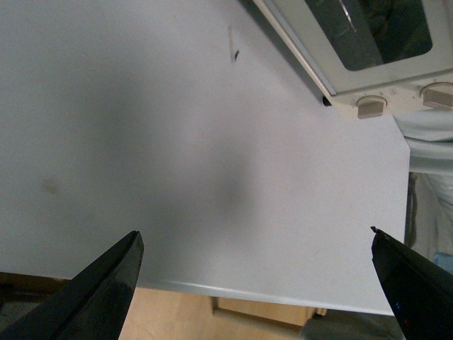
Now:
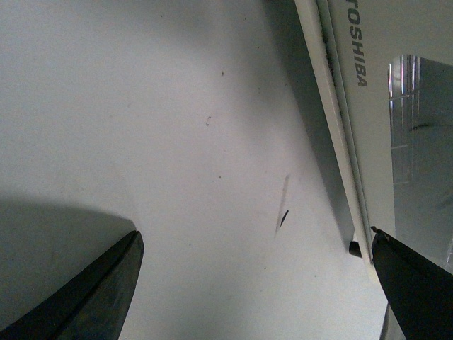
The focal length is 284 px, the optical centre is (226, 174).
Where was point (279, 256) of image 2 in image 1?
[241, 80]
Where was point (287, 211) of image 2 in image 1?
[238, 51]
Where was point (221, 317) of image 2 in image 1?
[204, 103]
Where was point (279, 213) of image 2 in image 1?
[231, 50]
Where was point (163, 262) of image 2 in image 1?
[154, 56]
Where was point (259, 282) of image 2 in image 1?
[228, 92]
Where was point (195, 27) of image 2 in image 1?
out of view
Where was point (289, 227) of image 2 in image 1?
[244, 63]
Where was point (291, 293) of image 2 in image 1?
[264, 113]
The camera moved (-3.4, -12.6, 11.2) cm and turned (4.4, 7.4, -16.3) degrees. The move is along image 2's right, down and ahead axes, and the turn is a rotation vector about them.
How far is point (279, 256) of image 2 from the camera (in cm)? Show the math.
In image 1: (241, 80)
Lens distortion: small
Corrected for the turn = (241, 80) rotated by (-4.4, -7.4, 16.3) degrees = (227, 106)
Shift in y = 106 − 256 = -150 px
Pixels from centre = 106 − 174 = -68 px
Depth = (focal length × move down − pixels from centre × move ahead) ÷ shift = (284 × (-12.6) − (-68) × 11.2) ÷ (-150) = (-3578.4 − (-761.6)) ÷ (-150) = -2816.8 ÷ (-150) = 18.8 cm
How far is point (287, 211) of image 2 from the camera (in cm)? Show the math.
In image 1: (238, 51)
Lens distortion: small
Corrected for the turn = (238, 51) rotated by (-4.4, -7.4, 16.3) degrees = (232, 79)
Shift in y = 79 − 211 = -132 px
Pixels from centre = 79 − 174 = -95 px
Depth = (focal length × move down − pixels from centre × move ahead) ÷ shift = (284 × (-12.6) − (-95) × 11.2) ÷ (-132) = (-3578.4 − (-1064)) ÷ (-132) = -2514.4 ÷ (-132) = 19.0 cm
